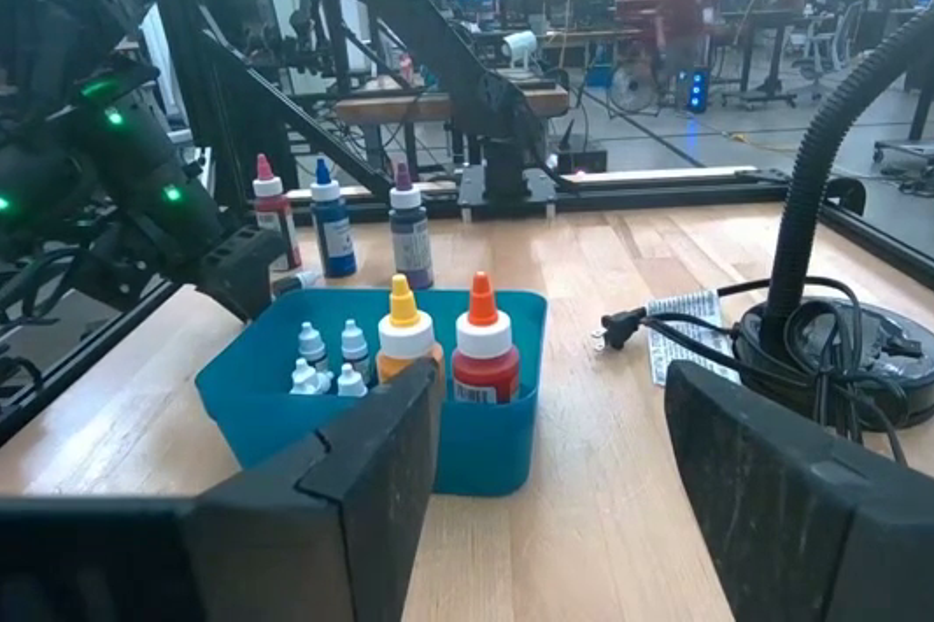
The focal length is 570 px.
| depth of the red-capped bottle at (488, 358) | 271 millimeters |
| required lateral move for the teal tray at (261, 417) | left |
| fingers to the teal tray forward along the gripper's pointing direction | 151 millimeters |
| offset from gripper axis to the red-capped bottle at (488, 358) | 17 millimeters to the left, 62 millimeters down |
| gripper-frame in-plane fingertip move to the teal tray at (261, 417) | 131 millimeters to the left, 96 millimeters down |
